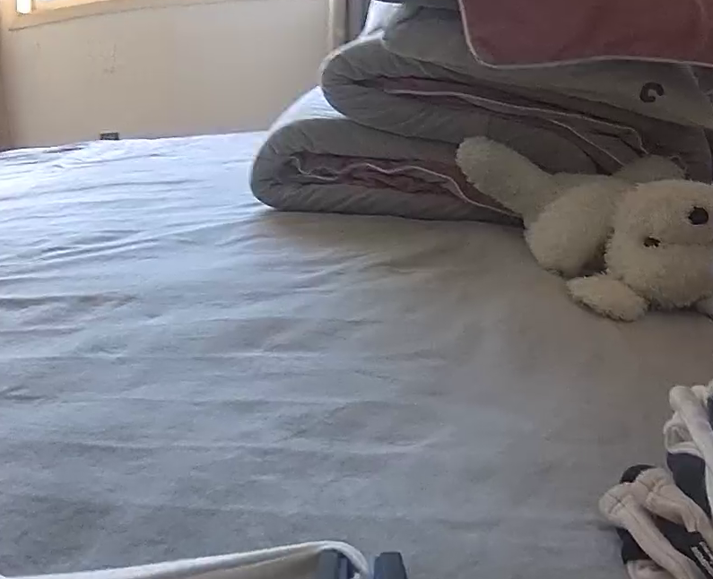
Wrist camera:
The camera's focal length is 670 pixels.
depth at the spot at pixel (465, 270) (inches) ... 25.1
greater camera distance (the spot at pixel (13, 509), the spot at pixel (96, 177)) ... spot at pixel (96, 177)
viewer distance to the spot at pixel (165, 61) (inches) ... 100.3
